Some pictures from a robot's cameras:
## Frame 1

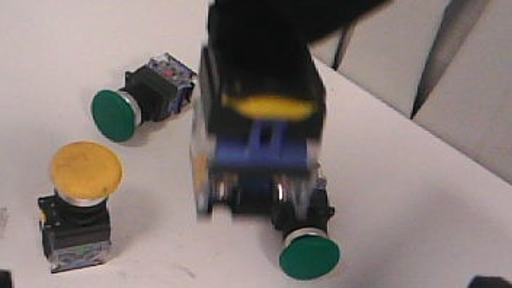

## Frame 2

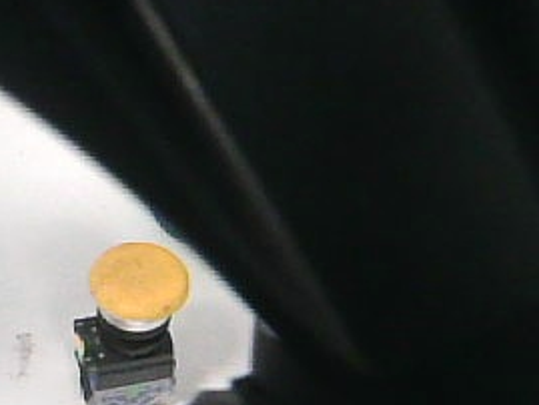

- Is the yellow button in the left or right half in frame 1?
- left
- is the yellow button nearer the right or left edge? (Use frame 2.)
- left
